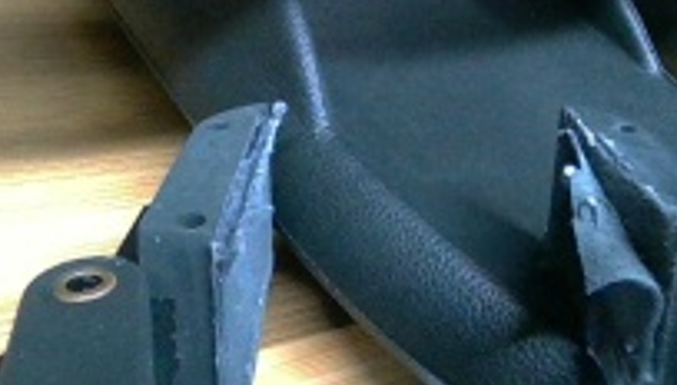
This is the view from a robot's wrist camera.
Operator: Which object lies further away from the lens, the surface at (x=4, y=283) or the surface at (x=436, y=240)? Reply in plain English.
Robot: Between the surface at (x=4, y=283) and the surface at (x=436, y=240), the object deeper in the scene is the surface at (x=4, y=283).
Operator: Which object lies further away from the lens, the surface at (x=632, y=194) or the surface at (x=107, y=157)? Reply in plain English.
Robot: Between the surface at (x=632, y=194) and the surface at (x=107, y=157), the object deeper in the scene is the surface at (x=107, y=157).
Operator: I want to know how far the surface at (x=436, y=240) is from the surface at (x=107, y=157). A rough figure will do. Reply in plain English.
Robot: distance from the surface at (x=436, y=240) to the surface at (x=107, y=157) is roughly 0.08 m
Operator: If I'm looking through this camera, how far away is the surface at (x=320, y=144)? A rough figure will do. Reply in plain English.
Robot: The distance from the camera to the surface at (x=320, y=144) is 0.10 m.
Operator: Depth of the surface at (x=277, y=117) from the viewer? A rough figure will do. Reply in plain English.
Robot: The surface at (x=277, y=117) has a depth from the camera of 0.10 m.
Operator: i need the depth for the surface at (x=366, y=224)
A rough figure will do. Reply in plain English.
Robot: The camera's distance to the surface at (x=366, y=224) comes out to 0.09 m.
